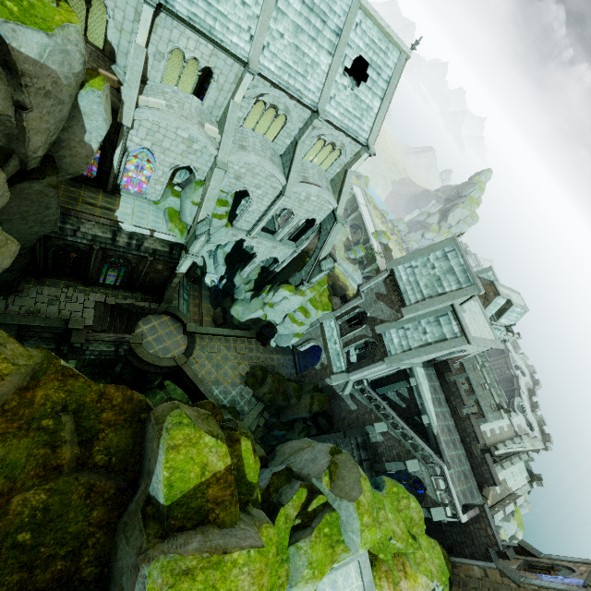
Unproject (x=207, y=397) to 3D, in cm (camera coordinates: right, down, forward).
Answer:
(-822, 951, 2755)

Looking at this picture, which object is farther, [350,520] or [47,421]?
[350,520]

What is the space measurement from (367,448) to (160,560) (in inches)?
940

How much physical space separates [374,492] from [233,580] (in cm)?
1510

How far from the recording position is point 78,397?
10.1 m

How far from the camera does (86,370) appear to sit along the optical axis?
94.8 feet

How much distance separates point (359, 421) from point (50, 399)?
25971mm

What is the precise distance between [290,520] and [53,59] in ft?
69.5

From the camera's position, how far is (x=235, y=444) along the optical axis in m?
11.6

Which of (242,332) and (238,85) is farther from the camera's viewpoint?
(242,332)

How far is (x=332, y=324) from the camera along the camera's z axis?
3291cm

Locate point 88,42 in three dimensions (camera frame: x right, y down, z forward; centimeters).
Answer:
(-1185, -1449, 1689)

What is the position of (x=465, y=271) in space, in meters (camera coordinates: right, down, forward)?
(14.08, -1.95, 24.42)

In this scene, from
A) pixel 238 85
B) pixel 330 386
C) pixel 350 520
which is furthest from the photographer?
pixel 330 386

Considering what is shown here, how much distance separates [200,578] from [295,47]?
1070 inches

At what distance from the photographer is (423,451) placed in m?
23.8

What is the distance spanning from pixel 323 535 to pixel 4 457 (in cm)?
1292

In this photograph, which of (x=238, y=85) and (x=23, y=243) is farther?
(x=238, y=85)

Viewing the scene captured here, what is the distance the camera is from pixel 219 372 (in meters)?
30.0

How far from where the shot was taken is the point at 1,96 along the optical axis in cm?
1030

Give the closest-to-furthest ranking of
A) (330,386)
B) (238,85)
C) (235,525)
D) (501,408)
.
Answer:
(235,525)
(238,85)
(330,386)
(501,408)

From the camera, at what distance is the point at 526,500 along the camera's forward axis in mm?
66812

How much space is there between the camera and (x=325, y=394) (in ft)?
102
